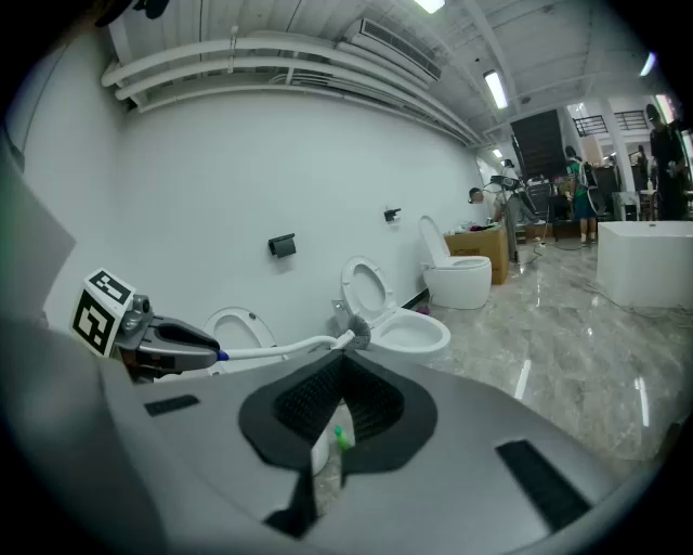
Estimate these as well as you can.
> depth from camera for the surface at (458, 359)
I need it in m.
0.909 m
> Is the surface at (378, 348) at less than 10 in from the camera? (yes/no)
no
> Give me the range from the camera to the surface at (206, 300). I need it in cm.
88.1 cm
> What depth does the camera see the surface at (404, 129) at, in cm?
183.9 cm
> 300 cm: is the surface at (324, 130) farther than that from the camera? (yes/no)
no
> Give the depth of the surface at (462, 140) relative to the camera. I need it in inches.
106.4 in
